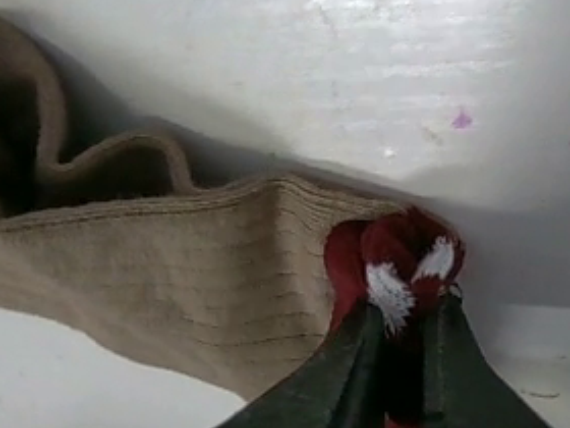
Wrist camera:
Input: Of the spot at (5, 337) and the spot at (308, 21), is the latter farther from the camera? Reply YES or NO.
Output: NO
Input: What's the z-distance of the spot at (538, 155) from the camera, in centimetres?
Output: 12.1 cm
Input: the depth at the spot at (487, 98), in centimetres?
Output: 11.9 cm
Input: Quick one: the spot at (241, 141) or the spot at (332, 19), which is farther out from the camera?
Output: the spot at (241, 141)
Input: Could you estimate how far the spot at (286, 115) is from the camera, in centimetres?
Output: 14.3 cm
